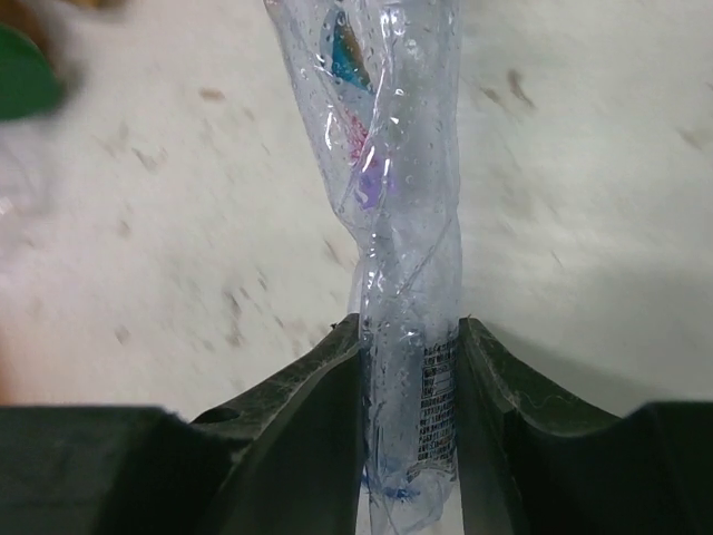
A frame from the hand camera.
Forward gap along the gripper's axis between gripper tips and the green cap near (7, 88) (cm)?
Approximately 11.1 cm.
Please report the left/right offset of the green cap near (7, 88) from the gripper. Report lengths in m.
0.177 m to the left, roughly.
